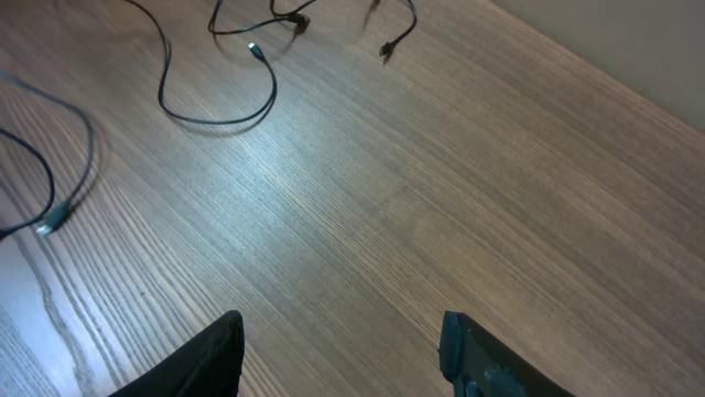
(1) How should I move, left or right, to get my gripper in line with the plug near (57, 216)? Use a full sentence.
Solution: With the gripper as reference, the plug near (57, 216) sits to the left.
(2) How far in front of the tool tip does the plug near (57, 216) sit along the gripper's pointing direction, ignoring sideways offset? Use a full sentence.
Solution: The remaining forward travel before the fingers are even with the plug near (57, 216) is 26.1 centimeters.
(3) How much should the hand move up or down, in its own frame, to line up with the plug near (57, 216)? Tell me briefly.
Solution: Go 10.4 centimeters down.
